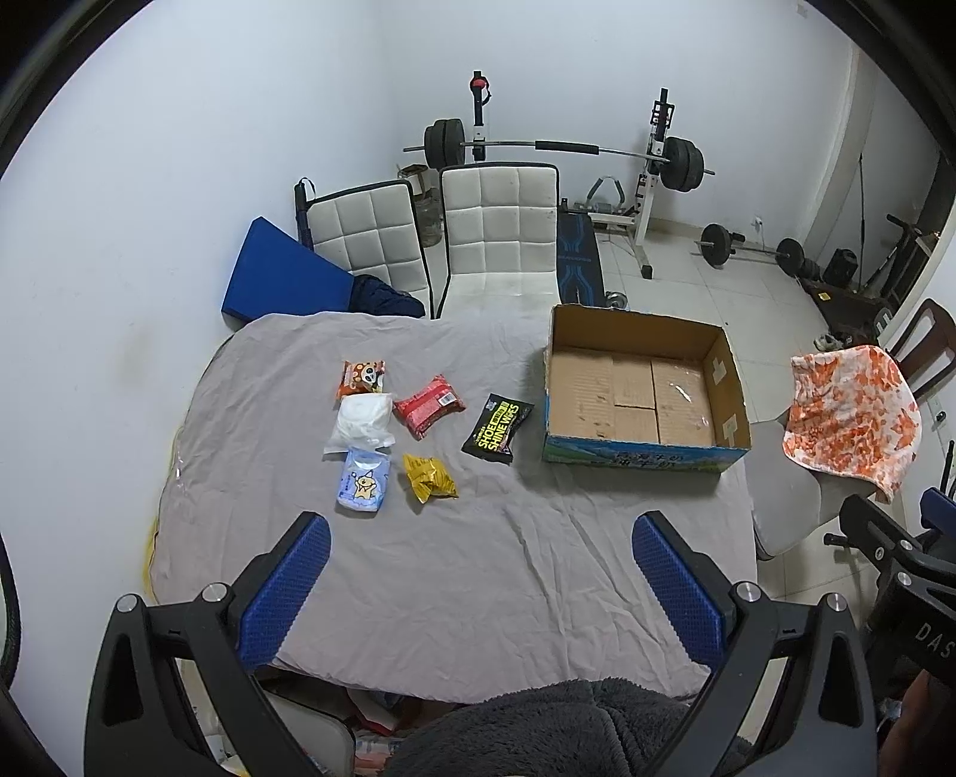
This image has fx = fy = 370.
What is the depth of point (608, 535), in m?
0.507
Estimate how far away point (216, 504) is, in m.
0.547
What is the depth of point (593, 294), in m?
1.633
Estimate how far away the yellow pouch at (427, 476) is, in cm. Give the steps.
True size: about 5.6 cm
Opposite edges: (410, 481), (446, 471)
Size in pixels = sqrt((446 - 410)^2 + (481 - 471)^2) = 37 px
Depth = focal length * true size / size in pixels = 370 * 5.6 / 37 = 56.0 cm
